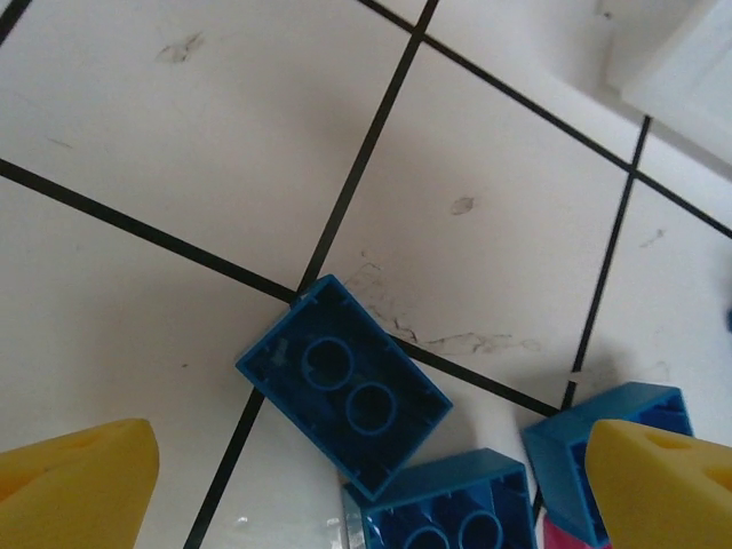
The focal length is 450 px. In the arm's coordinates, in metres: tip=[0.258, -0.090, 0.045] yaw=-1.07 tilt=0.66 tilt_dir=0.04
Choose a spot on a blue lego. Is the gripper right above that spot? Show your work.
Blue lego: at (326, 365)
Spot straight below the gripper: (340, 421)
Gap right in the image: about -0.003 m
Gap up in the image: about 0.014 m
Image right, in the arm's axes = (cos(yaw), sin(yaw)) = (cos(-1.07), sin(-1.07)) = (0.480, -0.877)
Image up, in the arm's axes = (-sin(yaw), cos(yaw)) = (0.877, 0.480)
Move = gap right * image right + gap up * image up = -0.003 * (0.480, -0.877) + 0.014 * (0.877, 0.480) = (0.011, 0.009) m
Target = tip + move = (0.258, -0.090) + (0.011, 0.009) = (0.269, -0.081) m
Distance to move = sqrt(0.011^2 + 0.009^2) = 0.014 m
Lined up (within 0.02 m)? 0.014 < 0.02, so yes
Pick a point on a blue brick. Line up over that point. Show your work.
Blue brick: at (466, 500)
Spot straight below the gripper: (340, 421)
Gap right in the image: about 0.036 m
Gap up in the image: about -0.023 m
Image right, in the arm's axes = (cos(yaw), sin(yaw)) = (cos(-1.07), sin(-1.07)) = (0.480, -0.877)
Image up, in the arm's axes = (-sin(yaw), cos(yaw)) = (0.877, 0.480)
Move = gap right * image right + gap up * image up = 0.036 * (0.480, -0.877) + (-0.023) * (0.877, 0.480) = (-0.003, -0.043) m
Target = tip + move = (0.258, -0.090) + (-0.003, -0.043) = (0.255, -0.133) m
Distance to move = sqrt((-0.003)^2 + (-0.043)^2) = 0.043 m
Lined up to begin with (within 0.02 m)? 0.043 >= 0.02, so no
